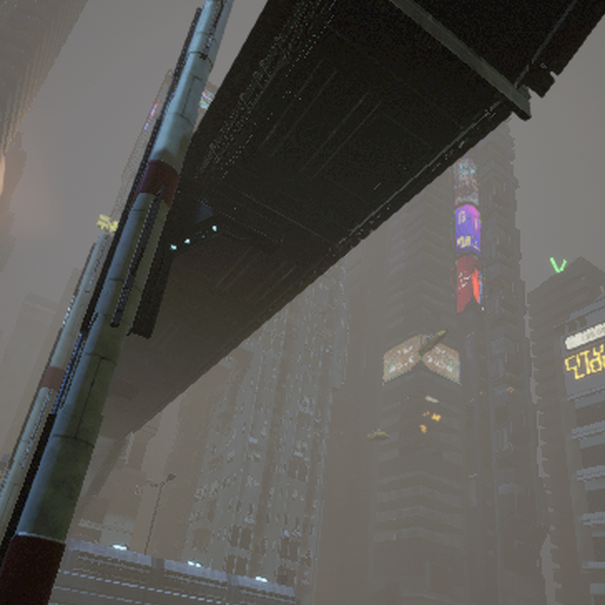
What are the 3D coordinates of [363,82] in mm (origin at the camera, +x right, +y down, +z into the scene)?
(1253, -4610, 12400)

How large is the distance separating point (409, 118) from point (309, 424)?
2151 inches

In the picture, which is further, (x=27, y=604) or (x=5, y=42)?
(x=5, y=42)

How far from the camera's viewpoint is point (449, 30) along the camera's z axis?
11671 mm

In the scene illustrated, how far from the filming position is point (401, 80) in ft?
40.3

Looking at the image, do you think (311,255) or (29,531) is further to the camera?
(311,255)

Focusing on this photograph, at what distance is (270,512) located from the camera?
57132 millimetres

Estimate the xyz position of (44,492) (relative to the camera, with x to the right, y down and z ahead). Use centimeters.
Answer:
(-446, 329, 854)

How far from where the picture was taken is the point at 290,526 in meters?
56.0

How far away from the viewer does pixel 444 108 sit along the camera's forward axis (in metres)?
12.7

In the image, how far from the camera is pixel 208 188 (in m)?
15.1

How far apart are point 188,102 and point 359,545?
231 ft

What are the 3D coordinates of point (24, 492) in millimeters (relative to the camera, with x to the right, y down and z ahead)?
(-5187, 3546, 9194)

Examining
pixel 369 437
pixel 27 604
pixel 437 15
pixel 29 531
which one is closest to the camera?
pixel 27 604

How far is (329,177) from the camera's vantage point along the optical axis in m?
14.5

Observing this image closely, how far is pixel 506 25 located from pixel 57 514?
12.6 m

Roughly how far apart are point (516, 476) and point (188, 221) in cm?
7239

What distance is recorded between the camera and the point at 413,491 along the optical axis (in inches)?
2832

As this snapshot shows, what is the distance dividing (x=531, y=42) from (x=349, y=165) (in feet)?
14.6

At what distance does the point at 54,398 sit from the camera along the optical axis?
2273 cm

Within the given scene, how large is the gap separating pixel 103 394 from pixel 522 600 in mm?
76080

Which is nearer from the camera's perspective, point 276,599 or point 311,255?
point 311,255

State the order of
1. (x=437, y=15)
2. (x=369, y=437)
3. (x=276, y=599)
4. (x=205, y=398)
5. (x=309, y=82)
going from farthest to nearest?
(x=205, y=398), (x=369, y=437), (x=276, y=599), (x=309, y=82), (x=437, y=15)
